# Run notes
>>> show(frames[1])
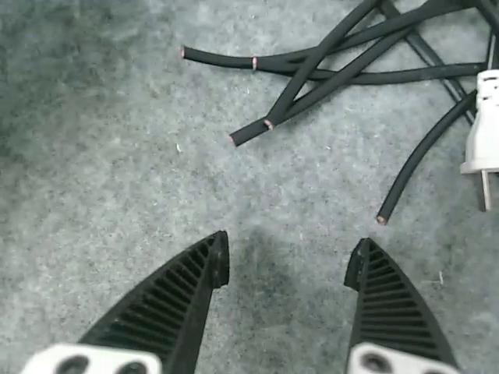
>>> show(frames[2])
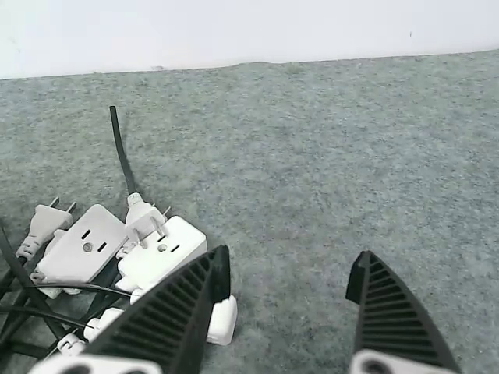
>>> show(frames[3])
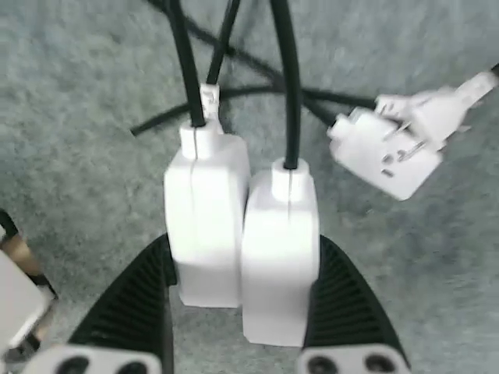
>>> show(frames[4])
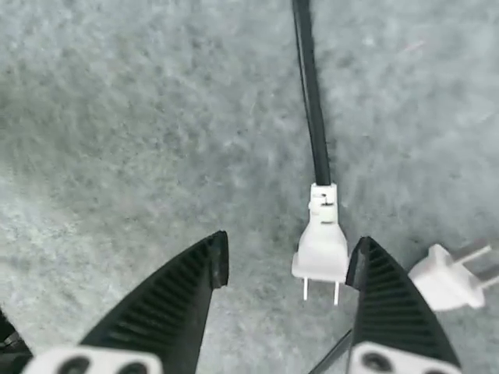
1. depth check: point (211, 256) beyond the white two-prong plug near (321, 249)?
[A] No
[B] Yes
A
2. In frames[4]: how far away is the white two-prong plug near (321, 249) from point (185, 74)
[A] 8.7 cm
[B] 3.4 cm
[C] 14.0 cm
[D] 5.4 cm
A
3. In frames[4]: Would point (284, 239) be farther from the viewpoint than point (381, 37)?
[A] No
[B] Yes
B
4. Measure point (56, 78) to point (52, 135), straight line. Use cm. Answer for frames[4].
2.7 cm
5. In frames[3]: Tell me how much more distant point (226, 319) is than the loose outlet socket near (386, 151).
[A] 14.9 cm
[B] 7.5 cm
B
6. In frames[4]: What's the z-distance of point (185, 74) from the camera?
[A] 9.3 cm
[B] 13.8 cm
B
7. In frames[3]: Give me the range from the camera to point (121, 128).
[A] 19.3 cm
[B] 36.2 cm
A
